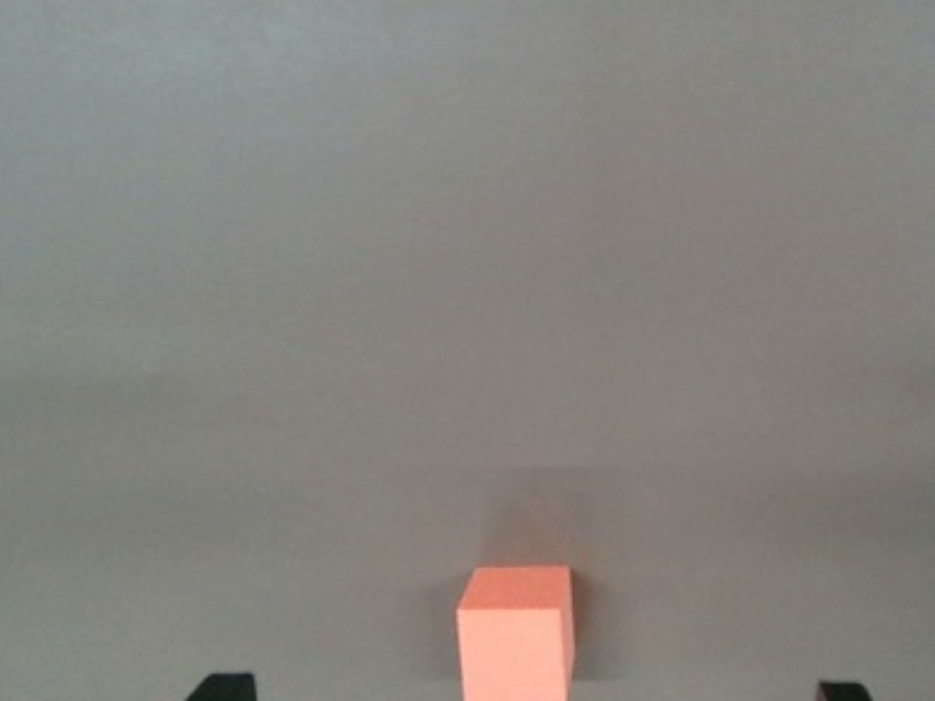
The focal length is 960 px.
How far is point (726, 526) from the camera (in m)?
0.587
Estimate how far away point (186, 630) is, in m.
0.619
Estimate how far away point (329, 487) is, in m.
0.592
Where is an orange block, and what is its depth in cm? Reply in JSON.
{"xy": [516, 608], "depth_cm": 55.0}
